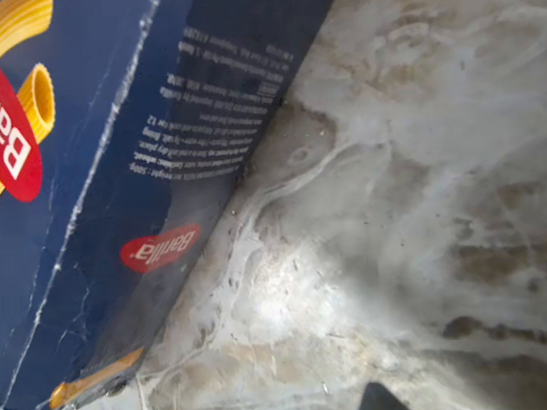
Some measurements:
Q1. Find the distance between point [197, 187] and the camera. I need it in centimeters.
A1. About 13.5 cm

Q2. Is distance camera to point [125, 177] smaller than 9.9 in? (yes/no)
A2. Yes

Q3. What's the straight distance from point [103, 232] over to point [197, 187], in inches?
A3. About 1.4 in

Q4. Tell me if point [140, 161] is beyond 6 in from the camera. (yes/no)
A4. No

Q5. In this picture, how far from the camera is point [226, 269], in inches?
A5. About 6.7 in

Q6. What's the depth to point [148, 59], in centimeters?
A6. About 9.3 cm

